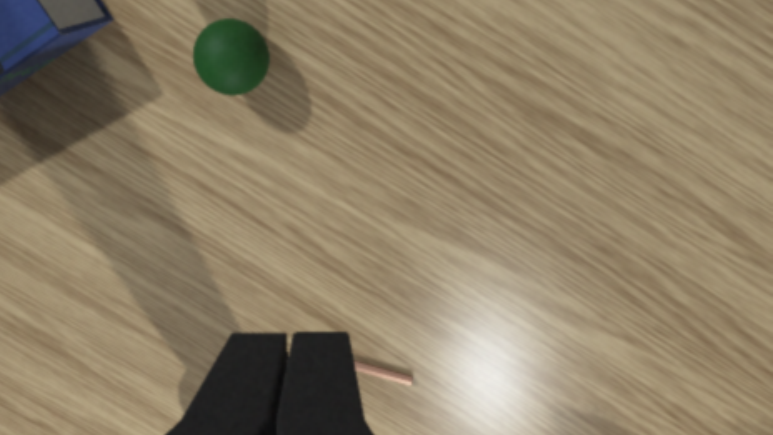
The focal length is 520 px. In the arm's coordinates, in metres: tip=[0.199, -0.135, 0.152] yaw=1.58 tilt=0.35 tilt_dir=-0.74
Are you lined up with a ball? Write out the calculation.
Ball: pixel (230, 57)
Where the gripper would land: (392, 133)
Offset right in the image ≈ -0.049 m
Offset up in the image ≈ 0.031 m
Image right, in the arm's axes = (cos(yaw), sin(yaw)) = (cos(1.58), sin(1.58)) = (-0.009, 1.000)
Image up, in the arm's axes = (-sin(yaw), cos(yaw)) = (-1.000, -0.009)
Move = offset right * image right + offset up * image up = -0.049 * (-0.009, 1.000) + 0.031 * (-1.000, -0.009) = (-0.031, -0.049) m
Goal = tip + move = (0.199, -0.135) + (-0.031, -0.049) = (0.168, -0.184) m
Distance to move = sqrt((-0.031)^2 + (-0.049)^2) = 0.058 m
Lined up (within 0.02 m)? 0.058 >= 0.02, so no
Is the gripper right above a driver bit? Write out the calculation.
Driver bit: pixel (384, 372)
Where the gripper would land: (392, 133)
Offset right in the image ≈ 0.001 m
Offset up in the image ≈ -0.118 m
Image right, in the arm's axes = (cos(yaw), sin(yaw)) = (cos(1.58), sin(1.58)) = (-0.009, 1.000)
Image up, in the arm's axes = (-sin(yaw), cos(yaw)) = (-1.000, -0.009)
Move = offset right * image right + offset up * image up = 0.001 * (-0.009, 1.000) + (-0.118) * (-1.000, -0.009) = (0.118, 0.002) m
Goal = tip + move = (0.199, -0.135) + (0.118, 0.002) = (0.317, -0.133) m
Distance to move = sqrt(0.118^2 + 0.002^2) = 0.118 m
Lined up (within 0.02 m)? 0.118 >= 0.02, so no
